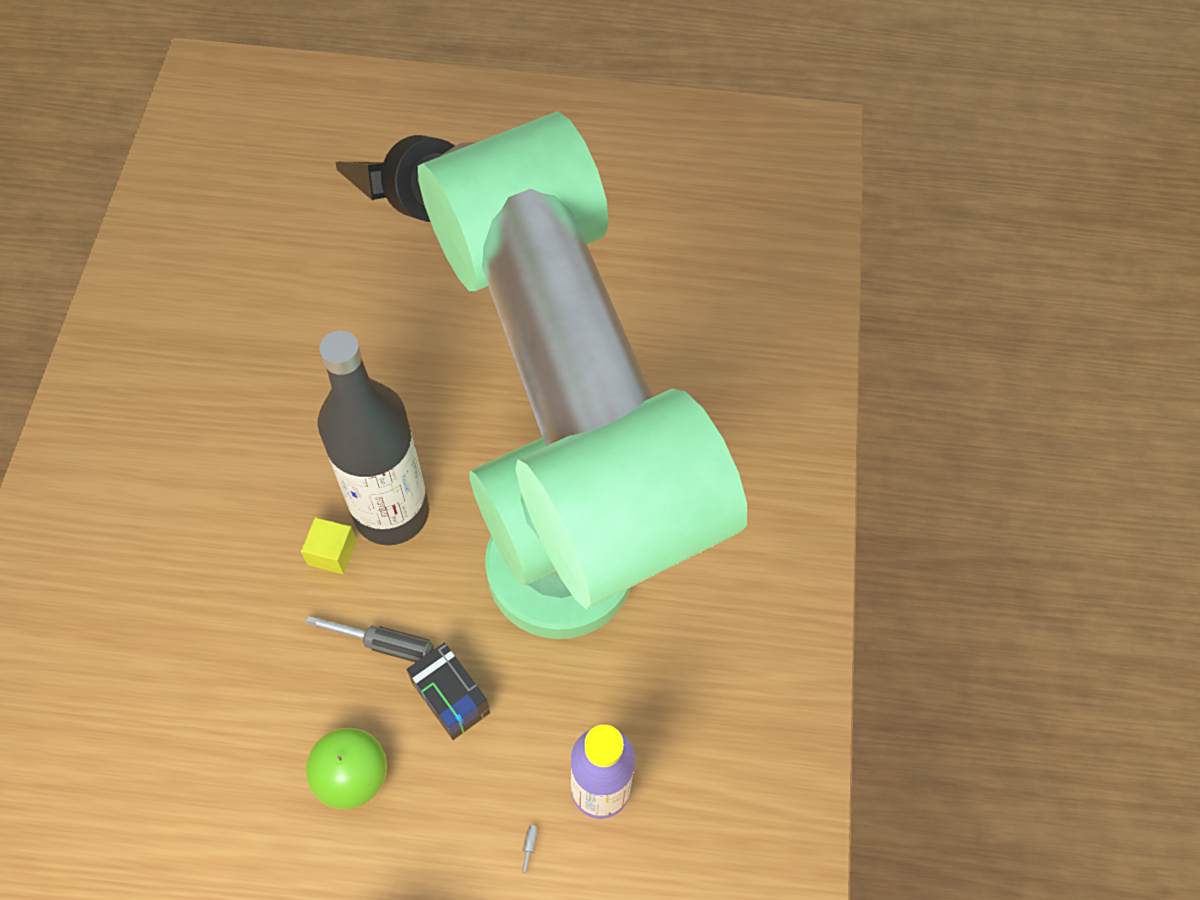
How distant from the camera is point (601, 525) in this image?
2.477ft

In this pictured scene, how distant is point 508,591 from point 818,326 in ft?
1.504

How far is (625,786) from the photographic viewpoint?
100.0 cm

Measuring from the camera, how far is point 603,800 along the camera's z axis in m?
1.011

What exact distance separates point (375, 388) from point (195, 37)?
1.683 metres

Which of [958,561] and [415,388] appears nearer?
[415,388]

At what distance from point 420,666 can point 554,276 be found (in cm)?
40.6

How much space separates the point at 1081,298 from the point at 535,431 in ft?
4.212

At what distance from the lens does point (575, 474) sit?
763 millimetres

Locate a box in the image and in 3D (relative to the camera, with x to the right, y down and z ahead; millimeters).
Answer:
(448,691), at (-135, 214, 1083)

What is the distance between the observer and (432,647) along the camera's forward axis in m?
1.135

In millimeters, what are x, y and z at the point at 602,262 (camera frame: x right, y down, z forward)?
(3, -209, 1361)

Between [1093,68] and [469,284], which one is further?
[1093,68]

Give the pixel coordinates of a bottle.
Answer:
(370, 447)

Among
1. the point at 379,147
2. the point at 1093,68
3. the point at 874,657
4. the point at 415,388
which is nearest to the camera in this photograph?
the point at 415,388

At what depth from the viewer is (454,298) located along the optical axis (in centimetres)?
133.5

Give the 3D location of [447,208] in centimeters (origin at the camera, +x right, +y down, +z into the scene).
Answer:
(-11.7, -18.5, 93.2)

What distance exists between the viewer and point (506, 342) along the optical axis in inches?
51.57

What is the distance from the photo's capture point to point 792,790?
3.586ft
